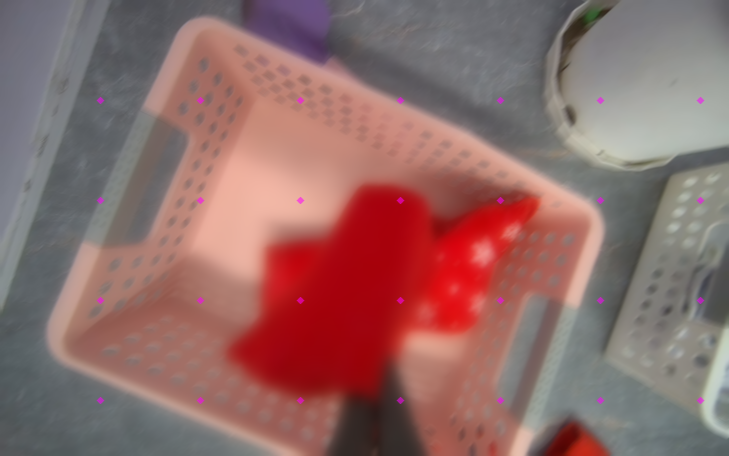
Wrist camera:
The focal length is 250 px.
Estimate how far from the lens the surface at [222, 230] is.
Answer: It's about 23.2 centimeters away.
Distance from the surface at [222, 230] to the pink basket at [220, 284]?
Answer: About 4.5 centimeters apart.
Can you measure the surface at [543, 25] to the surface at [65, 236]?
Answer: Approximately 49.3 centimeters.
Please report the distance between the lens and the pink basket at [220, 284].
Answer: Its depth is about 23.1 centimeters.
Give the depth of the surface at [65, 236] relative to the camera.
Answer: Approximately 22.7 centimeters.
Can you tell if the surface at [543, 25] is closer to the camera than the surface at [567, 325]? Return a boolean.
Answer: False
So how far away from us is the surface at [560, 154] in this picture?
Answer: Roughly 26.0 centimeters from the viewpoint.
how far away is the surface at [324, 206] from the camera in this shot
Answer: Estimated at 23.9 centimeters.
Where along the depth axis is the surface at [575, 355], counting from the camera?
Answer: Depth: 25.9 centimeters.
